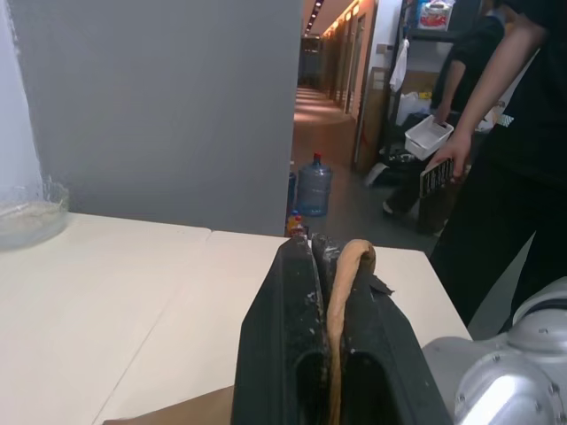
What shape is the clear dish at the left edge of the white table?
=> Round and shallow
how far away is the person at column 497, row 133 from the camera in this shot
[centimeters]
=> 83.7
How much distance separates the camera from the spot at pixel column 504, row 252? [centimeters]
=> 84.8
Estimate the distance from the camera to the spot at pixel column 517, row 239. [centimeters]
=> 83.5
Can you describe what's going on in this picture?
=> A black gripper reaches over a white table with a grey partition behind it, while people stand at the right near a shelf and a long corridor stretches into the background.
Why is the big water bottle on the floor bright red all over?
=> The big water bottle is actually blue, not red all over.
